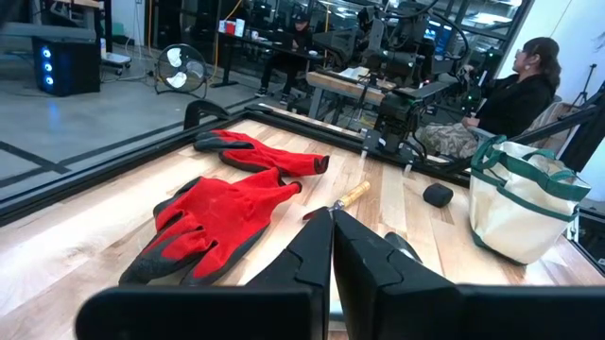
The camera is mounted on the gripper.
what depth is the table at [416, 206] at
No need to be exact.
Looks like 538 mm.
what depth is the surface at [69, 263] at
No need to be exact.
Looks like 270 mm.
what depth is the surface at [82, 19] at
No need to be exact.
Looks like 2797 mm.
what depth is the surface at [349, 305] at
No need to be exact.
Looks like 81 mm.
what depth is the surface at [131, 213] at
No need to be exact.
Looks like 349 mm.
